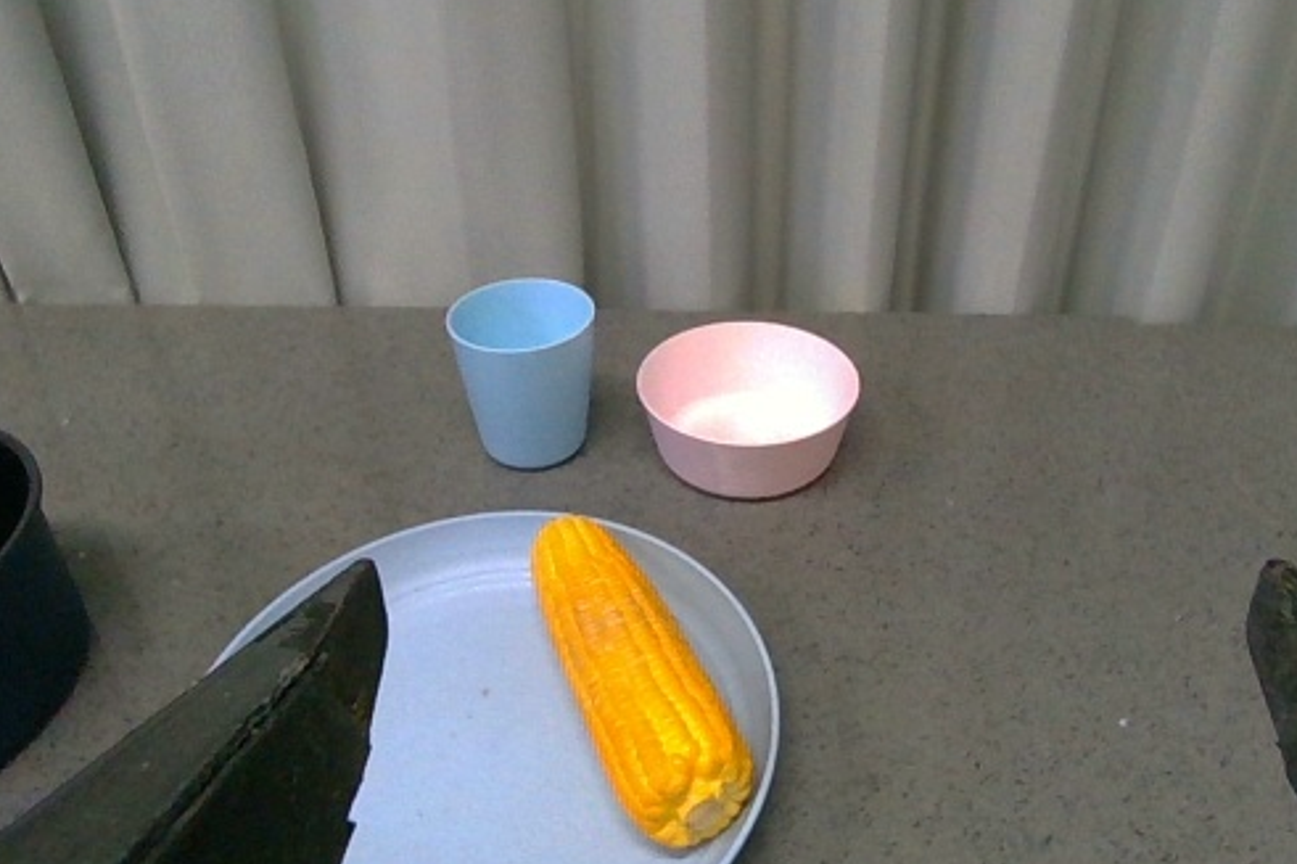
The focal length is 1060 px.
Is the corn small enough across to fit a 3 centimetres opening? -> no
